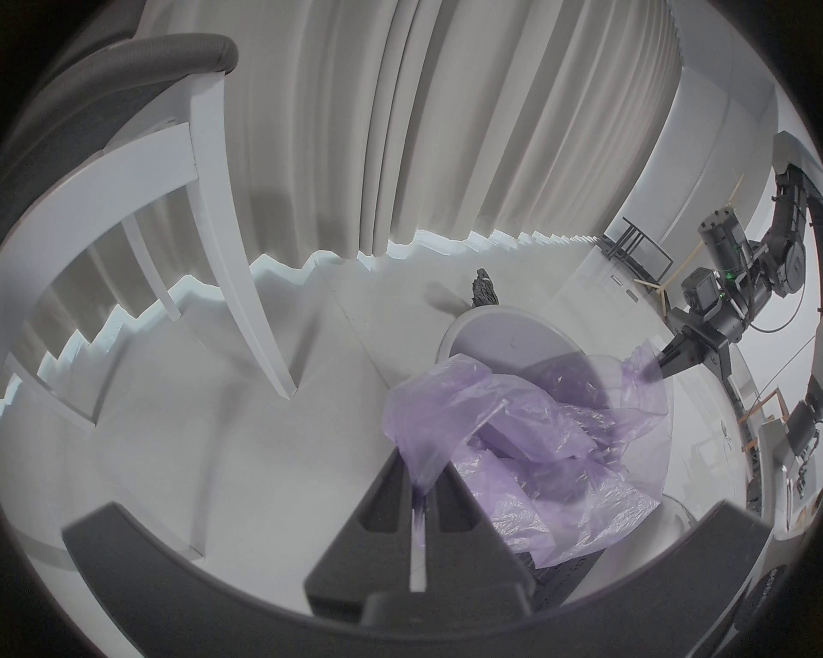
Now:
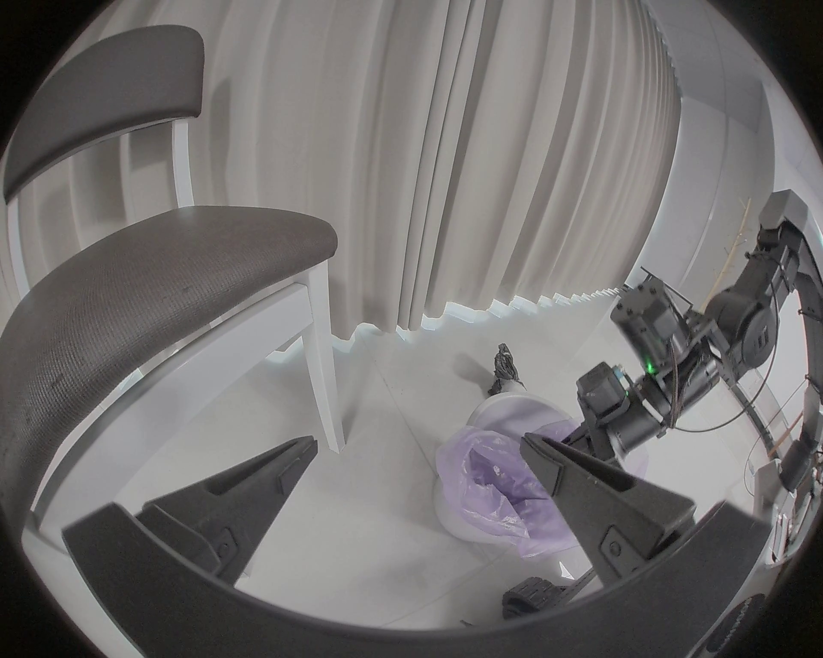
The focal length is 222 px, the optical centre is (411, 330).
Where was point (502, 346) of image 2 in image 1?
[481, 271]
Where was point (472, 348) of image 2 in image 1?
[446, 278]
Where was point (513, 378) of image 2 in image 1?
[494, 304]
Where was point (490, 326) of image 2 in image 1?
[466, 259]
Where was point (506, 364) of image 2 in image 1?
[486, 290]
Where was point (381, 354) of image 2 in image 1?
[340, 284]
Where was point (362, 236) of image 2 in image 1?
[313, 143]
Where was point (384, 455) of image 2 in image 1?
[343, 397]
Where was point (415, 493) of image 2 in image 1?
[382, 442]
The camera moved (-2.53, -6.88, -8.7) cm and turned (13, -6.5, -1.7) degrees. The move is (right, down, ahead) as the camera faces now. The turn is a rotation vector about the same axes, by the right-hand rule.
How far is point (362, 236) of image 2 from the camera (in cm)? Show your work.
Match in image 1: (313, 143)
Lens distortion: too large to triangulate
Depth by eye ≈ 56.9 cm
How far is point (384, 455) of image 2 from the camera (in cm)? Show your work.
Match in image 1: (343, 397)
Lens distortion: too large to triangulate
Depth by eye ≈ 44.5 cm
